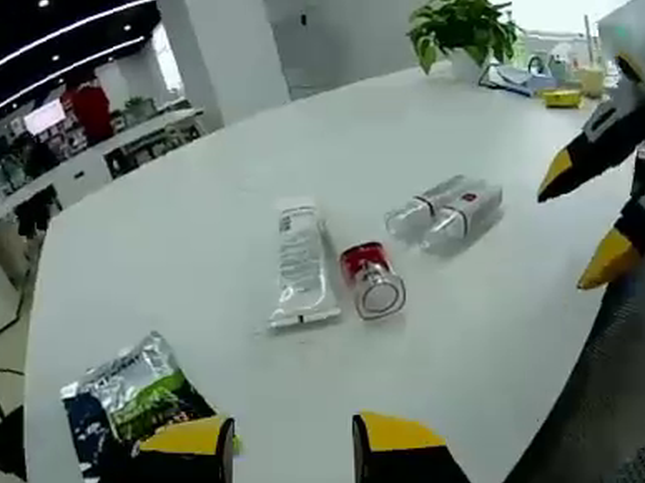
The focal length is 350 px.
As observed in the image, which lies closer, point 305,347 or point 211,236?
point 305,347

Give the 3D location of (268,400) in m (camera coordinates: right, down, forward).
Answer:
(-0.035, 0.108, 0.218)

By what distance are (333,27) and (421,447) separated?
3.511 m

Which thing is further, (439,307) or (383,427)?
(439,307)

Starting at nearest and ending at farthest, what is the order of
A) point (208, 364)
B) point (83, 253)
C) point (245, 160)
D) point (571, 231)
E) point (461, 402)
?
point (461, 402) → point (208, 364) → point (571, 231) → point (83, 253) → point (245, 160)

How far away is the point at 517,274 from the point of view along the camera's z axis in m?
0.267

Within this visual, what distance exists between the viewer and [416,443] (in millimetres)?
91

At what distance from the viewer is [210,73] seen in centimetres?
252.3

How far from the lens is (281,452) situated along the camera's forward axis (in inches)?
7.20

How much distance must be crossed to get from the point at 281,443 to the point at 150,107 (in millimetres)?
4592

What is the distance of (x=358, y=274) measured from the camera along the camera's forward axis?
26.7 cm

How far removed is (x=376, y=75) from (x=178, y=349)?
123.95 inches

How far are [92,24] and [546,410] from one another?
21.028ft

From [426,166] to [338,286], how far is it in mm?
275

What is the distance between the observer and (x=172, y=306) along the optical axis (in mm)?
333

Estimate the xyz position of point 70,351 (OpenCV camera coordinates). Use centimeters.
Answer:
(-27.2, 11.8, 29.7)

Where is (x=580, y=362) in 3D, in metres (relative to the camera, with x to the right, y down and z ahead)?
(0.178, 0.078, 0.180)

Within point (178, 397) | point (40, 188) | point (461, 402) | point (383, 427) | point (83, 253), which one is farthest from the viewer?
point (40, 188)

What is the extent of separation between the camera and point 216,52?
2.491 meters

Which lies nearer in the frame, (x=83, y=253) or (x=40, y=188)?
(x=83, y=253)

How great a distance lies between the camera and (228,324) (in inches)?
11.54

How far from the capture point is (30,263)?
2.654m

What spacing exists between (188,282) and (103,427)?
7.39 inches
